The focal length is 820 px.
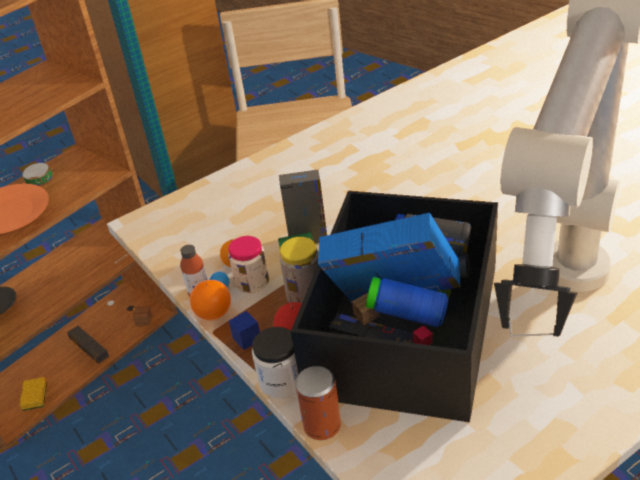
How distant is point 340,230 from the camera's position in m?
1.591

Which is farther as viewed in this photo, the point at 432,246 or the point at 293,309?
the point at 293,309

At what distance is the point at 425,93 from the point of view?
7.395 feet

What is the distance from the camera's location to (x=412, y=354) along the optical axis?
4.329ft

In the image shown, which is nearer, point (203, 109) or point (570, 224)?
point (570, 224)

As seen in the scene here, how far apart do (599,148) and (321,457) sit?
0.713 m

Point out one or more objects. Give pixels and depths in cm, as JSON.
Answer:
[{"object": "can", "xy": [318, 402], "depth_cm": 132.7}]

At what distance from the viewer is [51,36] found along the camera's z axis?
7.895 feet

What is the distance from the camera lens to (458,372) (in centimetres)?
131.8

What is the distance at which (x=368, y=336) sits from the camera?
1.447 m

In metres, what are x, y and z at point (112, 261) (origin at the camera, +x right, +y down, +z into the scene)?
(-0.689, 0.071, 2.708)

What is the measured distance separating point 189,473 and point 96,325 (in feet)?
2.502

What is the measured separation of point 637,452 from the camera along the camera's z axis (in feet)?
7.613

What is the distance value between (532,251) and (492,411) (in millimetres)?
361

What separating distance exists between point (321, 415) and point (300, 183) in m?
0.538

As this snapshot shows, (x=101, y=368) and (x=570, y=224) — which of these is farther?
(x=101, y=368)

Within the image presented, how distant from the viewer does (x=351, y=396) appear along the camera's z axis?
4.698 feet

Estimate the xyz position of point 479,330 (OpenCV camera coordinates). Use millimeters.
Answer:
(274, 155, 1402)
